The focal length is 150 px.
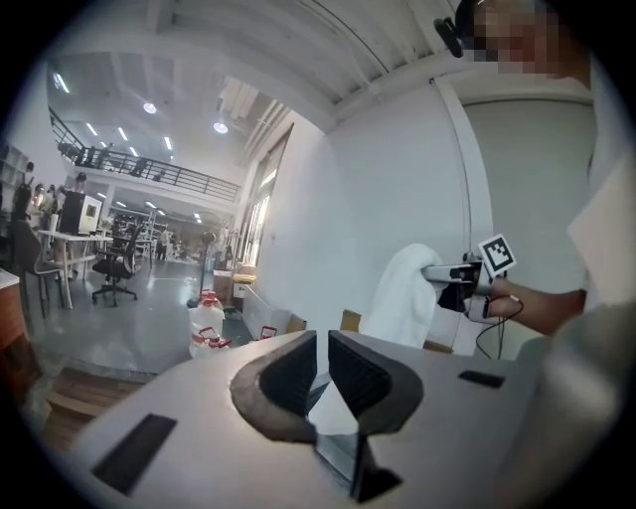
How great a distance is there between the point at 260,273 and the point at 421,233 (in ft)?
6.70

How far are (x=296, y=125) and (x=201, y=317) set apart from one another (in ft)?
10.52

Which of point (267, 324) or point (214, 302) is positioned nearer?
point (214, 302)

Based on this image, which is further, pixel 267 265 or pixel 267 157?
pixel 267 157

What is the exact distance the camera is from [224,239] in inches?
201.34

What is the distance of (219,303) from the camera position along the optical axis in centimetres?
118.6

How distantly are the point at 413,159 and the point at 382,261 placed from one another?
2.078ft

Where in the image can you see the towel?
(401, 297)

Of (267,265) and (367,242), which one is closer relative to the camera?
(367,242)

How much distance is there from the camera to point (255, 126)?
3.80m

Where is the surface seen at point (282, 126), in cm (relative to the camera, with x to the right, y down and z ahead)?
(-105.3, -373.3, 358.6)

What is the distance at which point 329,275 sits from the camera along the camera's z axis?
42.36 inches

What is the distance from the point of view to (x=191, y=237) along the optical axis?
4.74m

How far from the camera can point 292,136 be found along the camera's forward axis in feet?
7.45

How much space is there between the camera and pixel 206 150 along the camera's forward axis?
4.42 metres

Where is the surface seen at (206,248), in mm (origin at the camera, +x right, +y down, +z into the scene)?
(-1760, -85, 2038)

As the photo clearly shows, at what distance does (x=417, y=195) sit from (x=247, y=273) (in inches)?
106.55

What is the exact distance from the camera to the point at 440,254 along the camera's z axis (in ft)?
1.86
